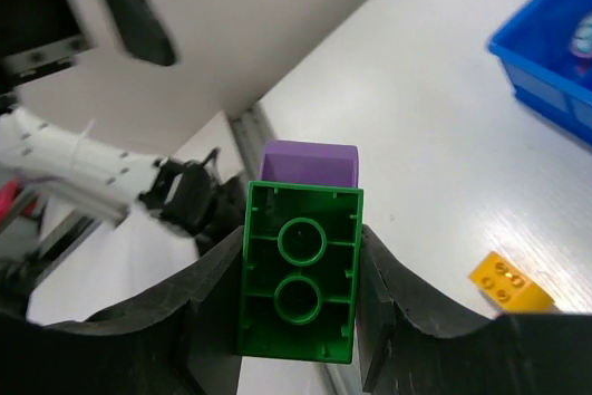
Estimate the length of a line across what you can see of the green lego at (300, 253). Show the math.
Physical size ≈ 4.7 cm
Edges: (293, 359), (306, 184)
Apparent size = √((306 − 293)² + (359 − 184)²) = 175 px
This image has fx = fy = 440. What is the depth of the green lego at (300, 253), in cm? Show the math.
Depth = focal length × physical size ÷ apparent size = 440 × 4.7 ÷ 175 = 11.8 cm
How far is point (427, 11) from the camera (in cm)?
63.8
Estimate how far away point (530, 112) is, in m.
0.45
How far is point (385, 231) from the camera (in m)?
0.49
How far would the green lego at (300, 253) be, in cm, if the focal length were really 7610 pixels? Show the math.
Depth = focal length × physical size ÷ apparent size = 7610 × 4.7 ÷ 175 = 204.4 cm
